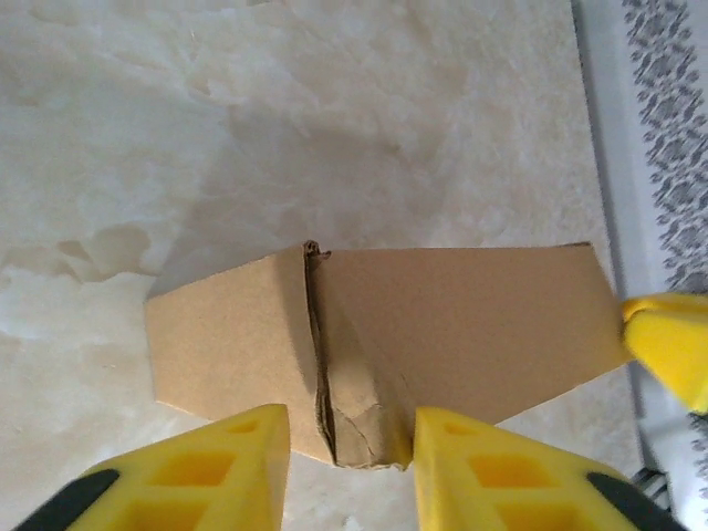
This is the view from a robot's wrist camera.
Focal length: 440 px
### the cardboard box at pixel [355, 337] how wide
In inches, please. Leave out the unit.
2.3

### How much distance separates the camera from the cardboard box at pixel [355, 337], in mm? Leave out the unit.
111

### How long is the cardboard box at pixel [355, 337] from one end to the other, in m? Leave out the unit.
0.216

